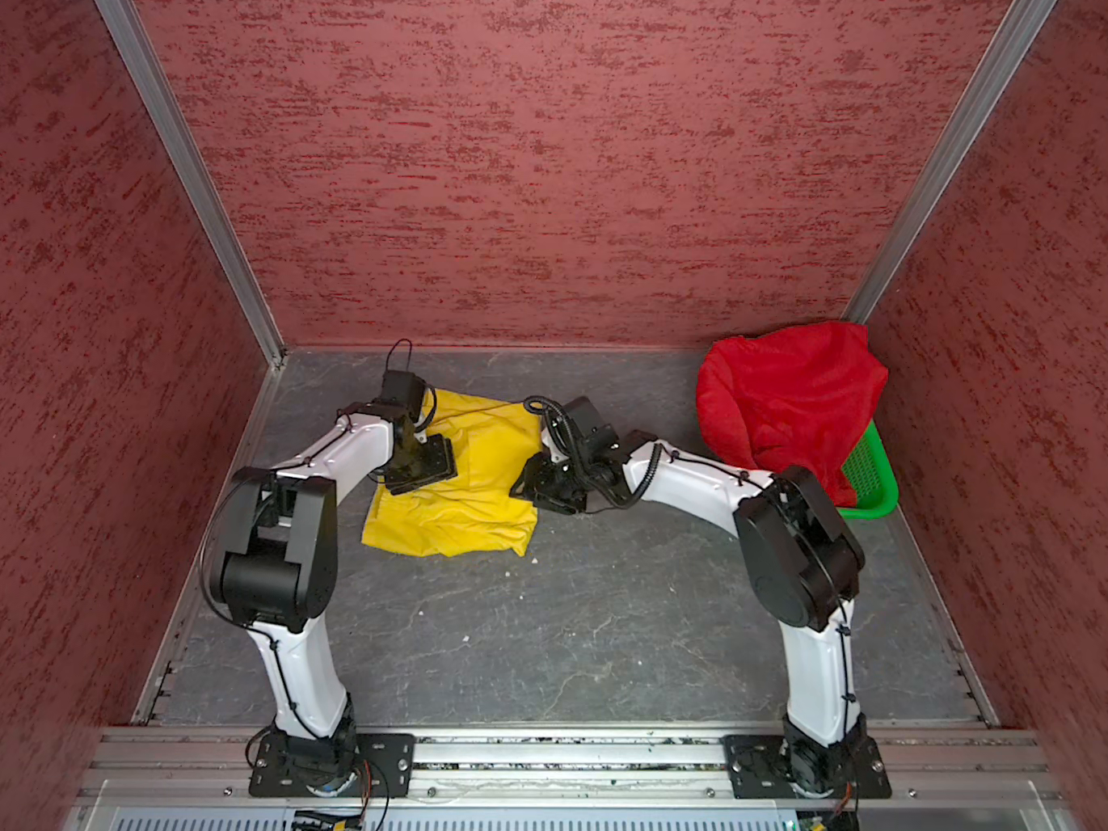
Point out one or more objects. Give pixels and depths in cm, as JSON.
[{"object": "aluminium mounting rail", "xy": [928, 764], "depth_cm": 77.0}]
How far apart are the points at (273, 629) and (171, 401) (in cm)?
54.2
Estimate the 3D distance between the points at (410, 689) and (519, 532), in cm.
27.4
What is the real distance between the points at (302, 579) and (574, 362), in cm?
80.7
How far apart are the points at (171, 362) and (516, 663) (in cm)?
70.4
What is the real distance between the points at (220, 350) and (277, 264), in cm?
19.2
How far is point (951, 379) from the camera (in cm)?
93.7
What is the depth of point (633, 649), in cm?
85.4
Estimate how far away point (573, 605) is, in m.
0.895
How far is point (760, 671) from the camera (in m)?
0.840
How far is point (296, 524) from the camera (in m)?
0.516
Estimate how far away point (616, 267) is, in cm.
110.0
